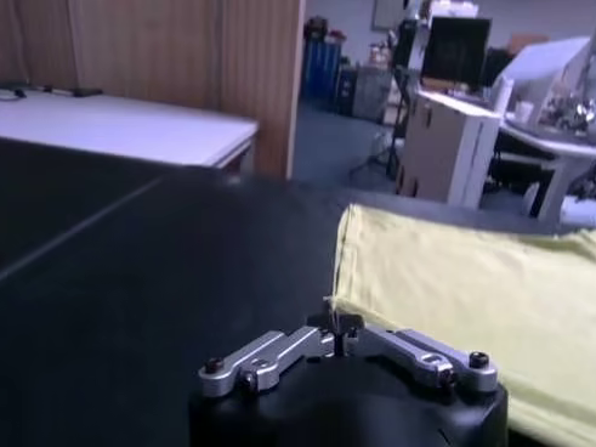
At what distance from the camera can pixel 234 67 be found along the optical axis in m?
1.379

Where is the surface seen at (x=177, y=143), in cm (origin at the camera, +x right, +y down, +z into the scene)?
(-26.9, -17.8, 91.1)

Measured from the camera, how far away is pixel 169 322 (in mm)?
352

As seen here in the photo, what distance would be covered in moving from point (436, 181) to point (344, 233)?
3.373 ft

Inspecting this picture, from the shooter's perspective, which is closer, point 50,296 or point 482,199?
point 50,296

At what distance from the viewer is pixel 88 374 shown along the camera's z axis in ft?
0.954

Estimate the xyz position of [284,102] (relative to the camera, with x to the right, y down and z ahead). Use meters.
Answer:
(-0.038, -0.353, 1.172)

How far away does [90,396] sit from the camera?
10.78 inches

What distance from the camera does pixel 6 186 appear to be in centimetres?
57.9

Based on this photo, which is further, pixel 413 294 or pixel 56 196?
pixel 56 196

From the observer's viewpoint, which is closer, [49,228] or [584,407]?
[584,407]

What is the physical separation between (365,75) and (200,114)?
5613mm

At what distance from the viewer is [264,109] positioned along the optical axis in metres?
1.271

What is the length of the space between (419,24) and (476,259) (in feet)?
10.000

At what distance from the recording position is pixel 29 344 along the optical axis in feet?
1.024

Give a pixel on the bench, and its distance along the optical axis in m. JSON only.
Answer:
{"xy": [75, 267], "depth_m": 0.414}

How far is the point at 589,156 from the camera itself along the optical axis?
1325 mm

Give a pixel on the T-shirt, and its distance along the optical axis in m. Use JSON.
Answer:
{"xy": [537, 316], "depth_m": 0.406}

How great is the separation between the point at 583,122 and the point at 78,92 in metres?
2.788
